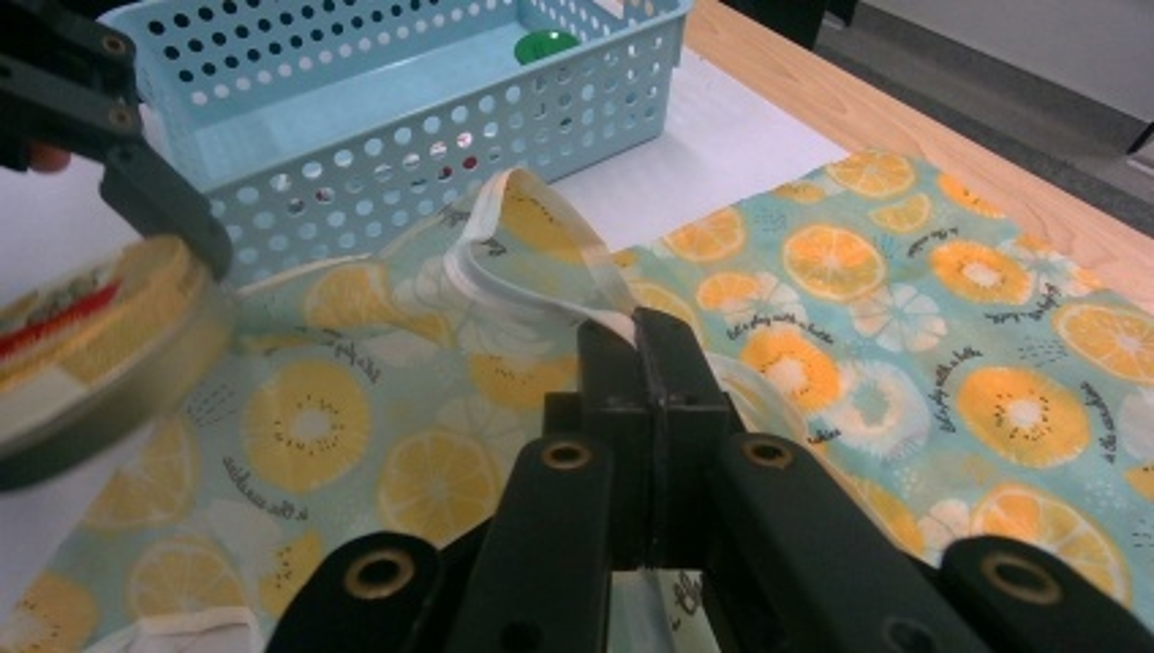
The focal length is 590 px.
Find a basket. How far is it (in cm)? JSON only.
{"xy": [341, 107], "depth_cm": 41.8}
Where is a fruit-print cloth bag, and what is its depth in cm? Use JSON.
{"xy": [956, 355], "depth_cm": 26.3}
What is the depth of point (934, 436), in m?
0.242
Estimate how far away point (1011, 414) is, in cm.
24.4
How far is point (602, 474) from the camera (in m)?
0.069
